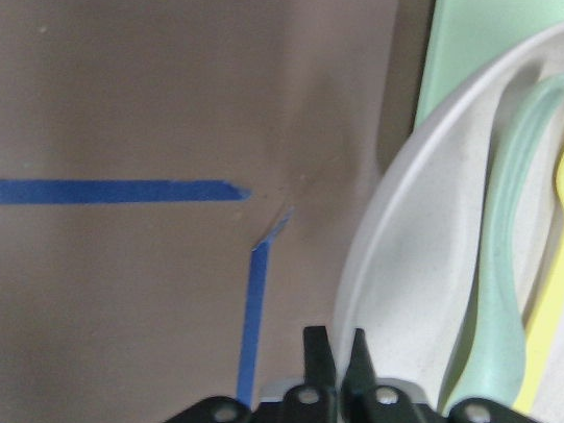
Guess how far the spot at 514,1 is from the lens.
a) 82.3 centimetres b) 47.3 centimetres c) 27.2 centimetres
c
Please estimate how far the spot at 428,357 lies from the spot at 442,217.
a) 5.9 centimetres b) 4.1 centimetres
a
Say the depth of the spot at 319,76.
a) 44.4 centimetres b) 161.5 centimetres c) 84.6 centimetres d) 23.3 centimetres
d
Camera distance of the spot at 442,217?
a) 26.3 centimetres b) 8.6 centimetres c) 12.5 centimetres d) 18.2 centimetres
d
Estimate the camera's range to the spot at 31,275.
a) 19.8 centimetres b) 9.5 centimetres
a
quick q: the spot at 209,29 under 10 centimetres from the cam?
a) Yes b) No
b
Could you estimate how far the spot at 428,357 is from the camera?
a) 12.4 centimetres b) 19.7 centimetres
b
